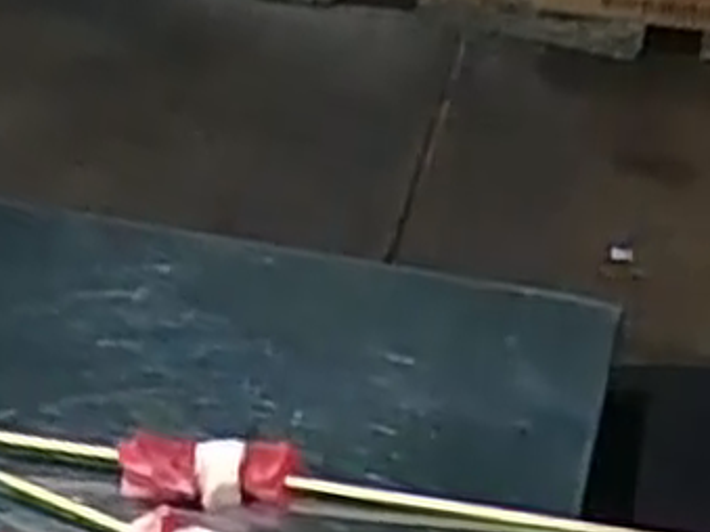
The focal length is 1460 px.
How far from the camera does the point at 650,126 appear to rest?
60.58 inches

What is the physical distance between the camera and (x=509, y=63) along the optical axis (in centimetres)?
150.2

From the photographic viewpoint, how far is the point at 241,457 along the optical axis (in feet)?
1.44

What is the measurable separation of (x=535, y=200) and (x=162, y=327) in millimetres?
1118

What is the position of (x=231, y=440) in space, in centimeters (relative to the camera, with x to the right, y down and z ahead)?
(-3.7, 5.3, 43.8)

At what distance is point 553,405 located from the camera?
1.551 ft

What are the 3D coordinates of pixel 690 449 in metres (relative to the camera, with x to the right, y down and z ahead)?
(0.115, 0.063, 0.516)

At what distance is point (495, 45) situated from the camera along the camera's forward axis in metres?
1.56

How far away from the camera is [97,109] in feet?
4.53

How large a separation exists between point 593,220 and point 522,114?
148 millimetres

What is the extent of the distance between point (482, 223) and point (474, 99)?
0.478ft

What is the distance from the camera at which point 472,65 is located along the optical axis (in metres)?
1.50

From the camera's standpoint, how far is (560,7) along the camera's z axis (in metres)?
1.52

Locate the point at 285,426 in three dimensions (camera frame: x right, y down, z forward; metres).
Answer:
(-0.022, 0.051, 0.462)

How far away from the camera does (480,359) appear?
0.48m
